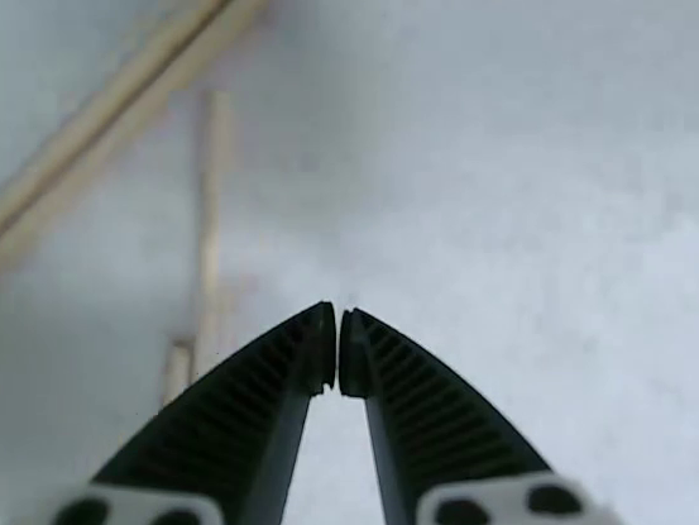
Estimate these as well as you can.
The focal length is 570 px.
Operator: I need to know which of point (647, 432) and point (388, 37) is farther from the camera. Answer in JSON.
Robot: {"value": "point (647, 432)"}
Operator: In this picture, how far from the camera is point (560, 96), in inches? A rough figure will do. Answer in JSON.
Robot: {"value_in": 6}
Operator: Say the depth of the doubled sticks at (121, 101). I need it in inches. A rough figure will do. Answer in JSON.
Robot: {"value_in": 6}
